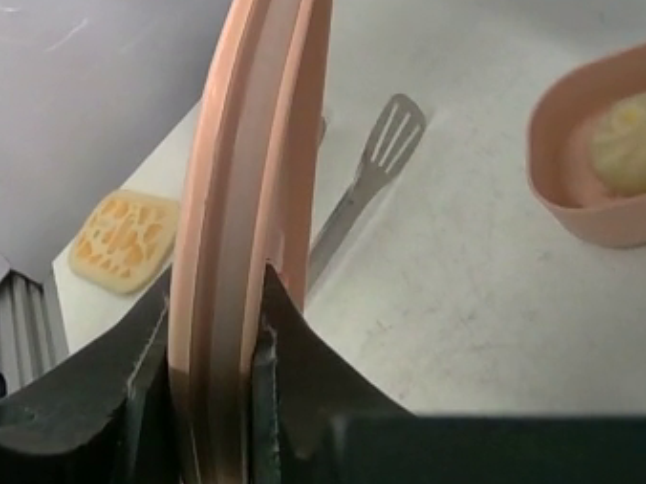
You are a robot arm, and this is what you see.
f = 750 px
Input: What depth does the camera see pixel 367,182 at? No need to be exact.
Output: About 53 centimeters.
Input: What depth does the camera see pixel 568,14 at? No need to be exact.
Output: About 52 centimeters.
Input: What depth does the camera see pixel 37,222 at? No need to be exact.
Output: About 87 centimeters.
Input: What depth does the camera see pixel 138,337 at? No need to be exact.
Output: About 10 centimeters.
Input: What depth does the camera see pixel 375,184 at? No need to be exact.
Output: About 54 centimeters.
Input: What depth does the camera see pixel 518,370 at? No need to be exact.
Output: About 41 centimeters.
